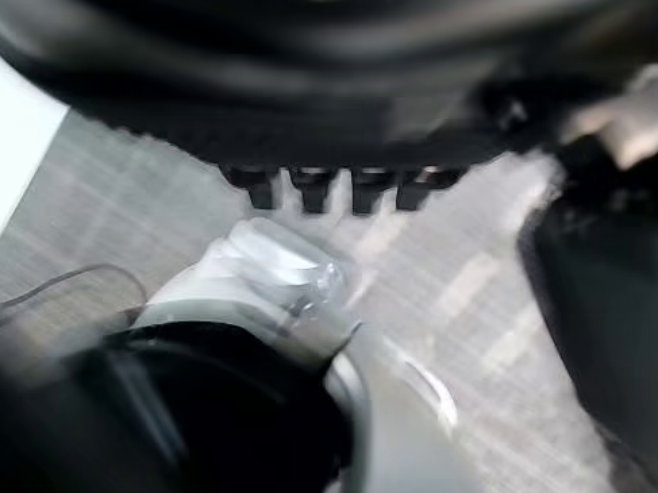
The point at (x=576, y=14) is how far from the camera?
3.9 cm
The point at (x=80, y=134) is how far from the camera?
70.0 cm
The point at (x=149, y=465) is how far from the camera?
6.3 cm
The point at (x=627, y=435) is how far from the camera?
4.6 cm
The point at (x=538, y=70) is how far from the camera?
4.4 cm
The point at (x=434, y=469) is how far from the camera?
7.1 cm
